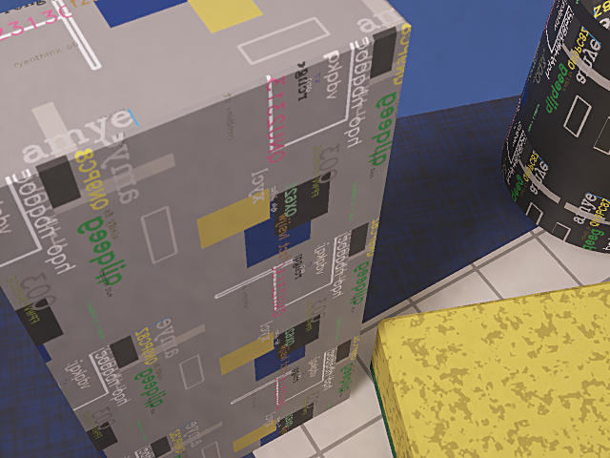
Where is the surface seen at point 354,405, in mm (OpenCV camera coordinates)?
(18, 66, 294)

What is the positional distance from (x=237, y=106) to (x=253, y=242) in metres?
0.045

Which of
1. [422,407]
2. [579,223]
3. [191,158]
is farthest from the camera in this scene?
[579,223]

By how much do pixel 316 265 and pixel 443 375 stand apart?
0.280 ft

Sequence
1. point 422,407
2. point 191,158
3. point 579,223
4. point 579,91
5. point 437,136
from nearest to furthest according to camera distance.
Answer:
point 191,158 < point 422,407 < point 579,91 < point 579,223 < point 437,136

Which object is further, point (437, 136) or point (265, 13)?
point (437, 136)

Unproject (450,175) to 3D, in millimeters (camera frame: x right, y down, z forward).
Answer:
(67, -25, 359)

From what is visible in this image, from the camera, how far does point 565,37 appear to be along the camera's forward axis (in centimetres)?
27.5

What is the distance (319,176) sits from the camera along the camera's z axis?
17.0 centimetres

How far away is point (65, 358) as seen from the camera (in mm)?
171

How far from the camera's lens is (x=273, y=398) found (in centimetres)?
25.4

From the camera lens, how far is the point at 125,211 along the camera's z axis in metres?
0.145

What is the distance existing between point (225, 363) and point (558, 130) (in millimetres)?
161

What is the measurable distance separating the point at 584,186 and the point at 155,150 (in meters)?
0.213

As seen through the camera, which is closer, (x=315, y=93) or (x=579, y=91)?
(x=315, y=93)

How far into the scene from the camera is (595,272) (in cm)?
33.0

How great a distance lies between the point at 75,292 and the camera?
6.12 inches

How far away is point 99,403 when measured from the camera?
7.67 inches

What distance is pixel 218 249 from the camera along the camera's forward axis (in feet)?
0.561

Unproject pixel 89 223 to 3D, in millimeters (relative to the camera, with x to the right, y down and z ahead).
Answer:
(-39, -1, 142)

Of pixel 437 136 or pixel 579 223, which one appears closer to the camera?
pixel 579 223

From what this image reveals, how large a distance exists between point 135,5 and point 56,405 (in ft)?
0.622

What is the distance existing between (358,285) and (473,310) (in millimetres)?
71
